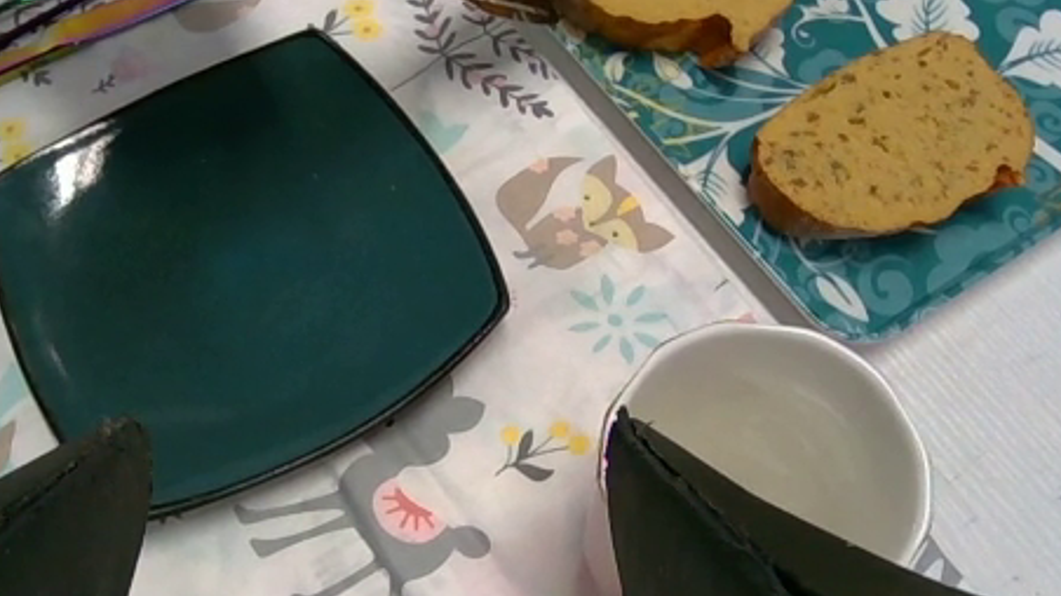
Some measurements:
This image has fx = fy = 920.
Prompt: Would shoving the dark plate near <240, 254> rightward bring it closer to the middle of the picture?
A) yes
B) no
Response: A)

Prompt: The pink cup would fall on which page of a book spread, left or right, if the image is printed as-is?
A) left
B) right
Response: B)

